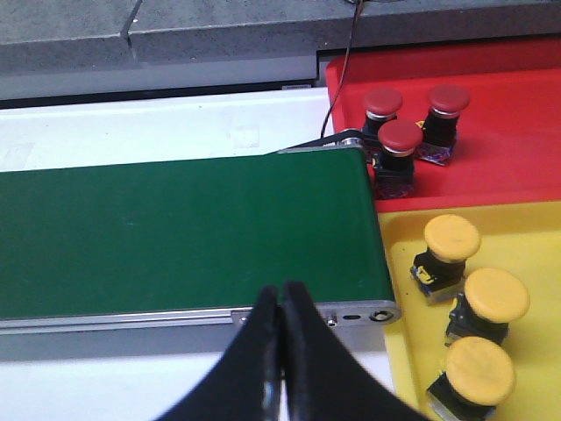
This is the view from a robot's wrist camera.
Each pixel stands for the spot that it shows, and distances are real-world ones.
distance from pixel (253, 169) to pixel (179, 342) is roughly 156 millimetres
distance from pixel (95, 139) to pixel (397, 269) is roughly 388 millimetres
Looking through the camera, pixel (231, 235) is about 333 millimetres away.
Of pixel (95, 139) and pixel (397, 269), the shallower in depth is pixel (397, 269).
The image puts pixel (179, 342) at a depth of 354 millimetres.
The distance separating pixel (231, 235) and pixel (31, 30) is roughly 396 millimetres.
From where the picture was taken, pixel (31, 30) is about 523 millimetres away.
Pixel (253, 169) appears at a camera distance of 377 millimetres.
